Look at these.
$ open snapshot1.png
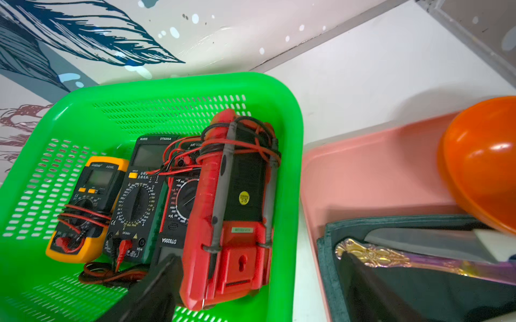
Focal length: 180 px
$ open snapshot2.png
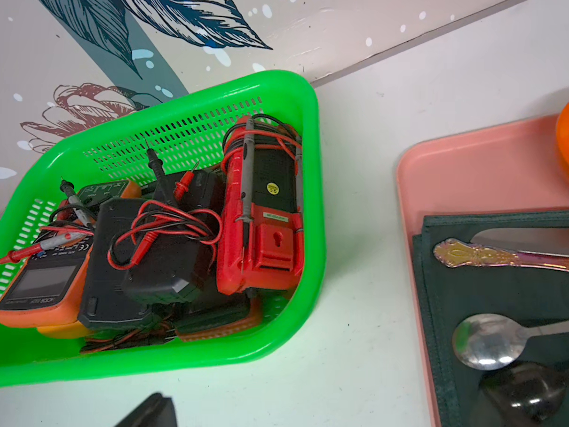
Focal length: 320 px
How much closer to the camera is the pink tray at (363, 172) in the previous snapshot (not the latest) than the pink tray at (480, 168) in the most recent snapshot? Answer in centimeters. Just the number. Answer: 9.8
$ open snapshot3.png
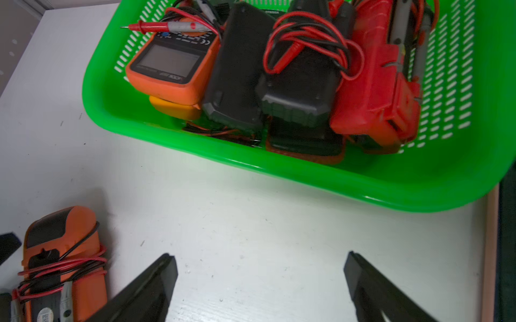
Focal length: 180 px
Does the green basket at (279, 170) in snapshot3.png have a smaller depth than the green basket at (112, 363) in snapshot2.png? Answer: Yep
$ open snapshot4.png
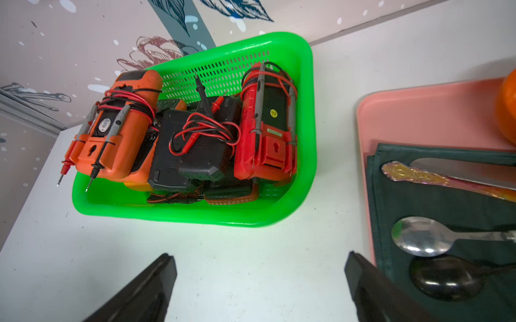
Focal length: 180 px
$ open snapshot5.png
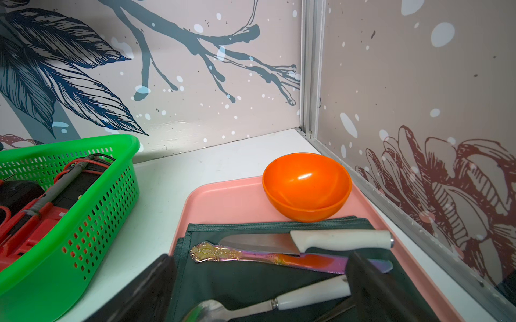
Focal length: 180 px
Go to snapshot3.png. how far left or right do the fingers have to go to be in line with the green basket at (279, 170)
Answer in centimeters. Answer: 1.4 right
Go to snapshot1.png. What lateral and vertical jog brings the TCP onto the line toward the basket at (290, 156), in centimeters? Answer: 2.5 right; 2.2 up
